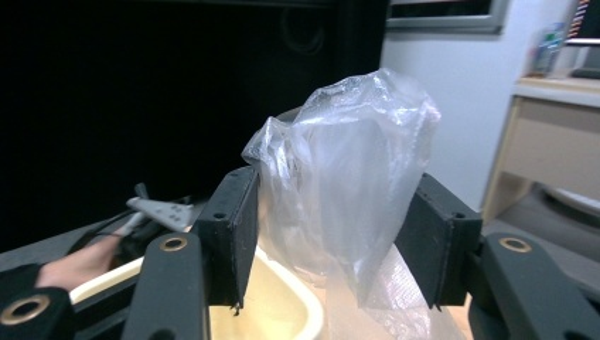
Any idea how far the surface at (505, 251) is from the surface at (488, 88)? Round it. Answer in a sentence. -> I'd say 62 inches.
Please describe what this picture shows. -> A clear plastic bag is positioned between two dark gripper jaws, with a pale yellow container beneath it and a person's hand visible at the left.
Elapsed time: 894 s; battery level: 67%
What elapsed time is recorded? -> The recorded elapsed time is 894 s.
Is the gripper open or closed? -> Open, around the plastic bag.
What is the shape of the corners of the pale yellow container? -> Rounded.
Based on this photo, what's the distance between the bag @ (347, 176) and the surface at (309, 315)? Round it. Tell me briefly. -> Somewhere around 6 inches.
